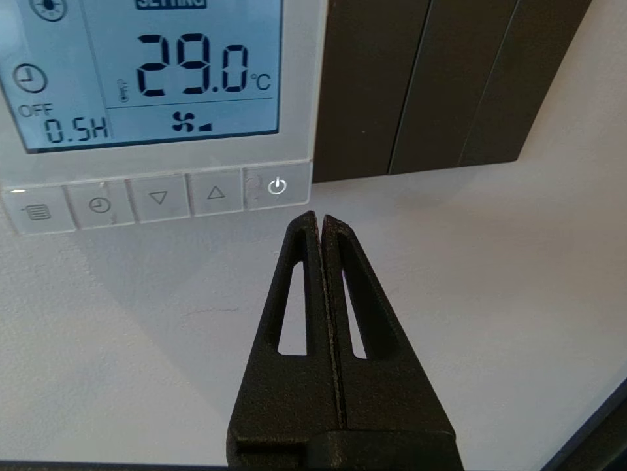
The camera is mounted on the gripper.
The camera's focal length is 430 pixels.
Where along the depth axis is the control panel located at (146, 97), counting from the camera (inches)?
4.2 inches
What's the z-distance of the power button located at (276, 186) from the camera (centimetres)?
13.2 centimetres
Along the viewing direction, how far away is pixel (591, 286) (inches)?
10.7 inches
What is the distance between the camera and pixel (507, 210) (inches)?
8.0 inches
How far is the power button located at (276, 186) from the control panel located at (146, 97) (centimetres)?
4.5 centimetres
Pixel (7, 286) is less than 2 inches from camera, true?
nope
